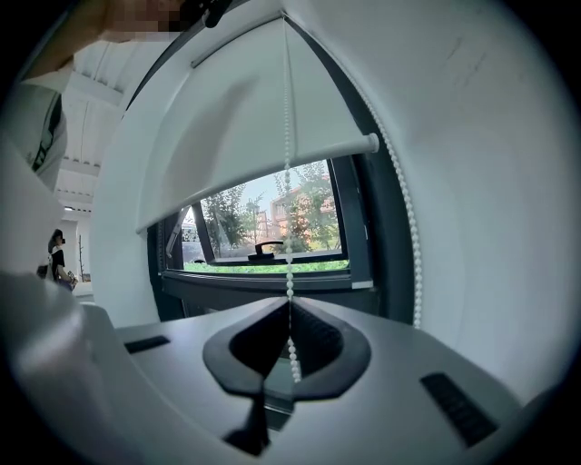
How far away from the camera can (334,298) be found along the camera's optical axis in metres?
0.216

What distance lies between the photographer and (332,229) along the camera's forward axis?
43.0 centimetres

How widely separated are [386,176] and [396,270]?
12.1cm

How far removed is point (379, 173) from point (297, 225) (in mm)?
331

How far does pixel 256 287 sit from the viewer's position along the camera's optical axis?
0.817 feet

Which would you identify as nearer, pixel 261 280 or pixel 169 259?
pixel 261 280

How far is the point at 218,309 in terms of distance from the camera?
304 mm

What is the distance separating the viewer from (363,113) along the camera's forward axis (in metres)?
0.165

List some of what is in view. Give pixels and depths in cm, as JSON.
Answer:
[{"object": "black handle", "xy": [259, 250], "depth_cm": 52.8}]

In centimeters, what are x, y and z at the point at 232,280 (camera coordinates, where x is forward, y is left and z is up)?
(27.2, 12.5, -10.8)

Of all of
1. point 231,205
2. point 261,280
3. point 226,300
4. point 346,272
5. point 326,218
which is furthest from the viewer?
point 231,205

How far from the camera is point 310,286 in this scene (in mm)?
215

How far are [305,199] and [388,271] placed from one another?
1.132 ft

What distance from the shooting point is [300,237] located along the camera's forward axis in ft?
1.543

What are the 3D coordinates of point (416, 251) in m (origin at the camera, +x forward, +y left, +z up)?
(0.130, -0.151, -0.026)

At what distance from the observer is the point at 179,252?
0.518 metres

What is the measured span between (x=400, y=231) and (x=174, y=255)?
2.424 ft

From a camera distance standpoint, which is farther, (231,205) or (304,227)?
(231,205)
